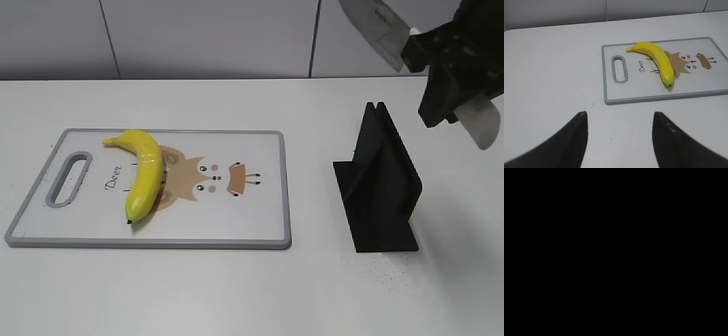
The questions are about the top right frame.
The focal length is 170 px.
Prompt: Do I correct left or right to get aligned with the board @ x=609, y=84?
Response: Looks like left.

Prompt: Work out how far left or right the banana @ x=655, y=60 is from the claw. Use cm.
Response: Approximately 10.3 cm to the right.

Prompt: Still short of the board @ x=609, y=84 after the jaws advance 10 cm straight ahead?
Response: Yes

